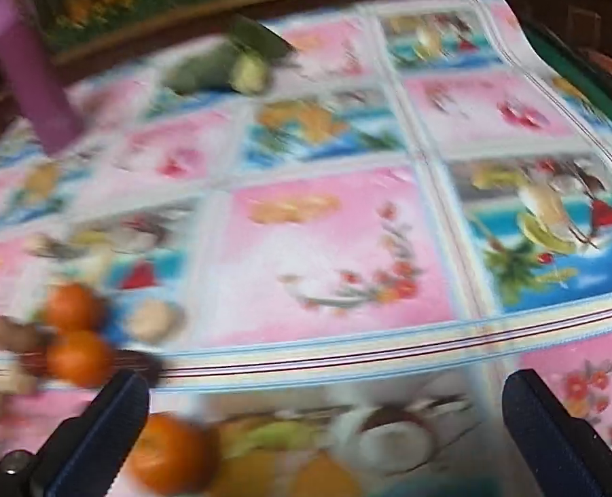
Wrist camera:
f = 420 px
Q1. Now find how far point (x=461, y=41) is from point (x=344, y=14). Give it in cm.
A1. 15.2 cm

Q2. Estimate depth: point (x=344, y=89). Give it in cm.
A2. 39.0 cm

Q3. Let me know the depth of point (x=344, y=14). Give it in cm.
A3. 47.2 cm

